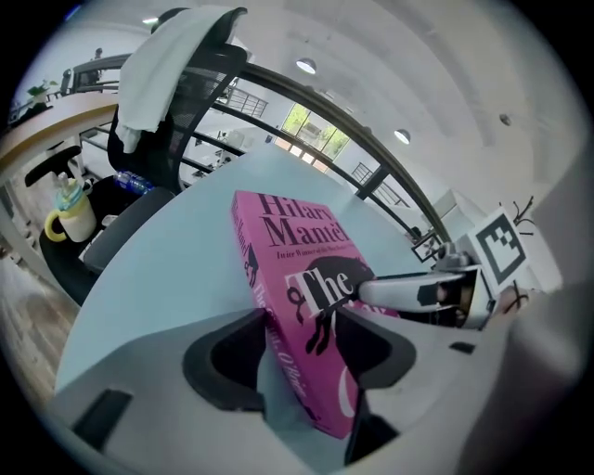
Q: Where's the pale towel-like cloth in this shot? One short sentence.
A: It is draped over the back of the black chair.
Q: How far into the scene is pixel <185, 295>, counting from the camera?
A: 8.9cm.
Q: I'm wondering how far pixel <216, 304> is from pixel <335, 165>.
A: 74.5cm.
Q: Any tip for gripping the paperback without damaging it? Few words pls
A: Grip gently across its thickness
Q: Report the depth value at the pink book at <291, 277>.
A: 11.1cm.
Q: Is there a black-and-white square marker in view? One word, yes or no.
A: Yes
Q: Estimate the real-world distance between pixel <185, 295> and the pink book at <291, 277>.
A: 8.9cm.
